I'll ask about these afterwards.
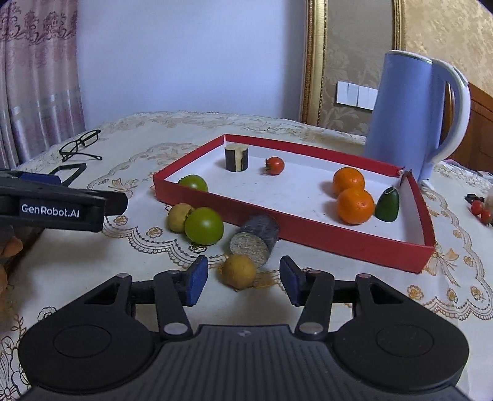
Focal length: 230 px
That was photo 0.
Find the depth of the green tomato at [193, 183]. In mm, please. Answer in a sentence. Along the camera's viewing axis, the green tomato at [193, 183] is 255 mm out.
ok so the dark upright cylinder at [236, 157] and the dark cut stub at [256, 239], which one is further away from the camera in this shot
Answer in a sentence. Ranking the dark upright cylinder at [236, 157] and the dark cut stub at [256, 239] by depth, the farther comes out as the dark upright cylinder.
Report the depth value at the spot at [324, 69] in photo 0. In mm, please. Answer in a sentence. The camera is separated from the spot at [324, 69] in photo 0 by 728 mm.
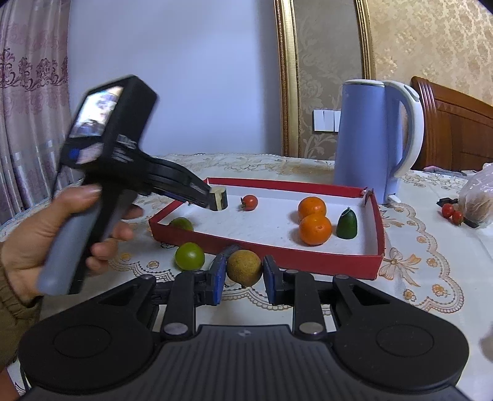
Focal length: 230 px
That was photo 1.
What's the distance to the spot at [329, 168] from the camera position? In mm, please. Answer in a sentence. Relative to the camera, the spot at [329, 168] sits at a depth of 588 mm.
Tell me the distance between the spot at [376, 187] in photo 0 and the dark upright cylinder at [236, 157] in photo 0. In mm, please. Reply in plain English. Straight-line distance, the spot at [376, 187] in photo 0 to the dark upright cylinder at [236, 157] in photo 0: 216 mm.
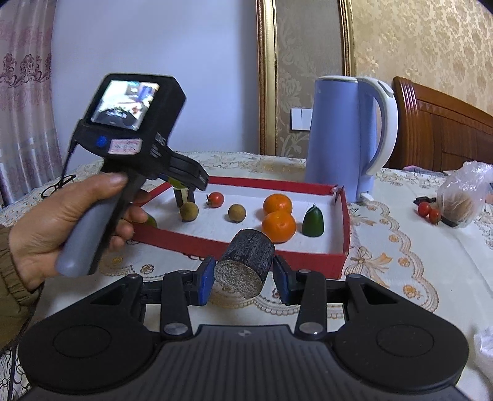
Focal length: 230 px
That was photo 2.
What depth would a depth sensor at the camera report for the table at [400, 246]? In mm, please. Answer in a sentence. Along the camera's viewing axis, the table at [400, 246] is 271 mm out.
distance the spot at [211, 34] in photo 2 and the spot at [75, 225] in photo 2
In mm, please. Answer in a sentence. The straight-line distance between the spot at [211, 34] in photo 2 and the spot at [75, 225] in photo 2 is 1044 mm.
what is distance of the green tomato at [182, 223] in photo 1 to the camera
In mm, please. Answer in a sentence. From the lens, the green tomato at [182, 223] in photo 1 is about 318 mm away.
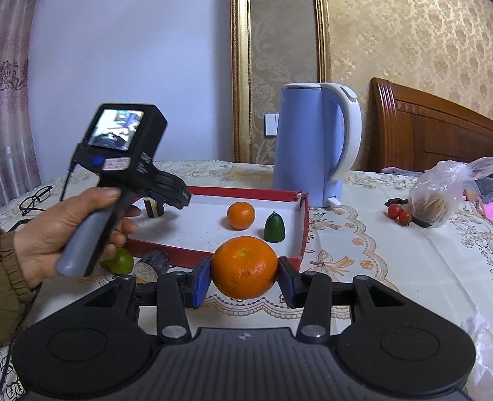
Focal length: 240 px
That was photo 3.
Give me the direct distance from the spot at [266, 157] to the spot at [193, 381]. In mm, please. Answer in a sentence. The distance of the spot at [266, 157] from the spot at [193, 381] is about 990 mm.
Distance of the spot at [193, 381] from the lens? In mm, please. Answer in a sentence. The range from the camera to the spot at [193, 381] is 38 mm.
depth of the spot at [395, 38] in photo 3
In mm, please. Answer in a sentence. The spot at [395, 38] in photo 3 appears at a camera distance of 814 mm.
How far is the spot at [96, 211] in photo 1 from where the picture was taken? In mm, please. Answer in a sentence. Along the camera's viewing axis, the spot at [96, 211] in photo 1 is 154 mm out.
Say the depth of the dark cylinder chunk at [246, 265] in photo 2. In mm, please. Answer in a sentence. The depth of the dark cylinder chunk at [246, 265] in photo 2 is 122 mm.
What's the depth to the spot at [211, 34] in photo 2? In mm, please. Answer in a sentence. Relative to the camera, the spot at [211, 34] in photo 2 sits at a depth of 828 mm.
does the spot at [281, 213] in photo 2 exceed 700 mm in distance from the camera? no
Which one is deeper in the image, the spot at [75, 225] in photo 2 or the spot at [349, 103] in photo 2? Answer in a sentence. Between the spot at [349, 103] in photo 2 and the spot at [75, 225] in photo 2, the one lying at greater depth is the spot at [349, 103] in photo 2.
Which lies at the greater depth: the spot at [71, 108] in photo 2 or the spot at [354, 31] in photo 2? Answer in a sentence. Ranking the spot at [71, 108] in photo 2 and the spot at [354, 31] in photo 2 by depth, the farther comes out as the spot at [71, 108] in photo 2.
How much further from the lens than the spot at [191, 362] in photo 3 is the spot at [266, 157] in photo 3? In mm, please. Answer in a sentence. The spot at [266, 157] in photo 3 sits deeper in the scene than the spot at [191, 362] in photo 3, by 955 mm.
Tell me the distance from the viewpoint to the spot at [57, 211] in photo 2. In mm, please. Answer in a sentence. Looking through the camera, the spot at [57, 211] in photo 2 is about 131 mm away.
